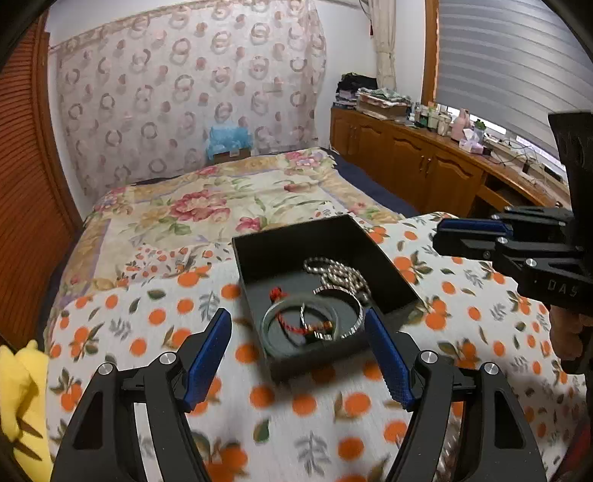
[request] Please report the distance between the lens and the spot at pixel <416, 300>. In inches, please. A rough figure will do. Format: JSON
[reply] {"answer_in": 7}
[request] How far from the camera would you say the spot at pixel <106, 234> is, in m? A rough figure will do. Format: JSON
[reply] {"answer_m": 0.73}
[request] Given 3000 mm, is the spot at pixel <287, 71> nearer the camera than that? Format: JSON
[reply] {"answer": true}
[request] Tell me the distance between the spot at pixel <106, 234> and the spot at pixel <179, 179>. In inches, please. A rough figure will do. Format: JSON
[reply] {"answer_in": 21}
